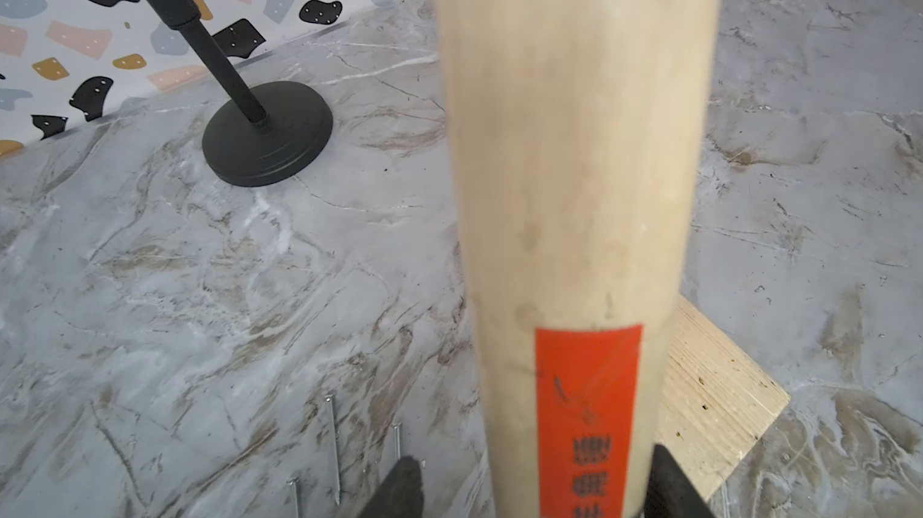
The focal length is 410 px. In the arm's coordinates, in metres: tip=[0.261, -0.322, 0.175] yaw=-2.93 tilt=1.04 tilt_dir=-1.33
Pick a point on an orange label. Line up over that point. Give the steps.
Orange label: pixel (588, 420)
Going straight down, the gripper lands at: (516, 475)
Error right in the image: about 0.012 m
Error up in the image: about 0.004 m
Image right, in the arm's axes = (cos(yaw), sin(yaw)) = (cos(-2.93), sin(-2.93)) = (-0.978, -0.210)
Image up, in the arm's axes = (-sin(yaw), cos(yaw)) = (0.210, -0.978)
Move = error right * image right + error up * image up = 0.012 * (-0.978, -0.210) + 0.004 * (0.210, -0.978) = (-0.011, -0.006) m
Goal = tip + move = (0.261, -0.322) + (-0.011, -0.006) = (0.250, -0.328) m
Length of the move = sqrt((-0.011)^2 + (-0.006)^2) = 0.013 m
Lined up already (within 0.02 m)? 0.013 < 0.02, so yes
